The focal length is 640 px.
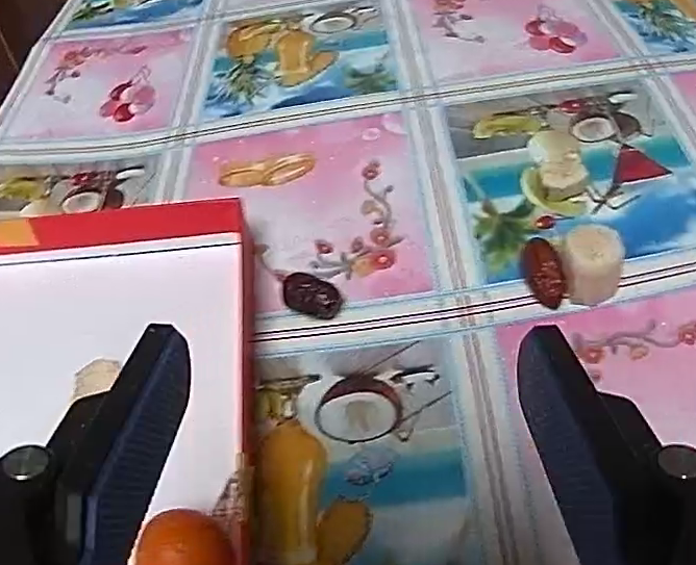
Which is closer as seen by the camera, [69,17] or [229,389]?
[229,389]

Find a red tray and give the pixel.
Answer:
(110, 230)

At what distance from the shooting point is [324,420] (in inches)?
9.74

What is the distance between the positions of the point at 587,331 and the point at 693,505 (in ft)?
0.621

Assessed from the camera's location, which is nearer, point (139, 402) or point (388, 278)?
point (139, 402)

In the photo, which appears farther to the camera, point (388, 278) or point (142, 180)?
point (142, 180)

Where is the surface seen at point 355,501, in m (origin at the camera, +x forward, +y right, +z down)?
(0.225, 0.003, 0.080)

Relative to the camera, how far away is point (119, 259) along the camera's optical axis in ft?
0.998

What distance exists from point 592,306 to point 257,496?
0.154 meters

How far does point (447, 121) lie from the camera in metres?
0.343

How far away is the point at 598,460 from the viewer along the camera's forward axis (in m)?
0.081

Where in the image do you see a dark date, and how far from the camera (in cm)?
(311, 292), 26.9 cm

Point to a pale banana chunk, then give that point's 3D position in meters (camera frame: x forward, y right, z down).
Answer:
(593,262), at (0.241, 0.096, -0.005)

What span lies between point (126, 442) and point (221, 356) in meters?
0.178

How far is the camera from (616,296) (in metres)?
0.259

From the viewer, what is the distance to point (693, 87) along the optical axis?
329 mm

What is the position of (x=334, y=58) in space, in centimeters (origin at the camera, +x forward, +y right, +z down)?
(40.0, -0.9, -14.5)

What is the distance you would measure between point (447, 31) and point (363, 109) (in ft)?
0.320

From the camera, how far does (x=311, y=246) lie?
30.5 cm

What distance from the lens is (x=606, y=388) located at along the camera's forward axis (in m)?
0.234
